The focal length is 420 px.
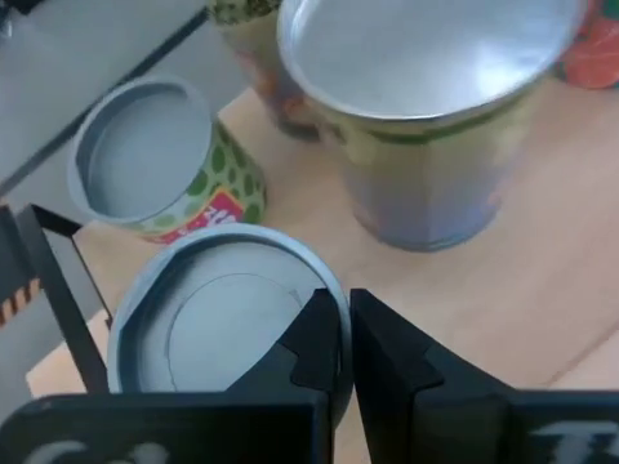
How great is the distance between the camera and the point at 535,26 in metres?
0.094

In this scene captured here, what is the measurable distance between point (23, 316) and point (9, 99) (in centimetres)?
106.7

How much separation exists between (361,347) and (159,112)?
132mm

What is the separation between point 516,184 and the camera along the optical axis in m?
0.181

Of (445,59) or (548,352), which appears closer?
(445,59)

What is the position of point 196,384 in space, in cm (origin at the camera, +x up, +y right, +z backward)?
(-4.2, -3.1, -11.4)

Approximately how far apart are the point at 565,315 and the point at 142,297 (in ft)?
0.499

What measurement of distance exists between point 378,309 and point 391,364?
24 mm

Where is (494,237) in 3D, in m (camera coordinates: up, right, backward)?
(-0.002, 0.078, -0.176)

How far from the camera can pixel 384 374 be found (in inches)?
2.83

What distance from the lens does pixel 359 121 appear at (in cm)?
9.8

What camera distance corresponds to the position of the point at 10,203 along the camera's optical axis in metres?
1.644

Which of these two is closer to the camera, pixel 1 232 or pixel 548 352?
pixel 548 352

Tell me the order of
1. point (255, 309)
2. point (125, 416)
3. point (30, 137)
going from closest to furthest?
point (125, 416), point (255, 309), point (30, 137)

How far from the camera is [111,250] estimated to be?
8.72 inches

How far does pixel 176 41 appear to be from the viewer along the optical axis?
5.596 feet

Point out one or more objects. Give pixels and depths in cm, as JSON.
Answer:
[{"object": "green-dotted can", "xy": [151, 168], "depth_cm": 16.2}]

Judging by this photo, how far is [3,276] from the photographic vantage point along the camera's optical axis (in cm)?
150.2
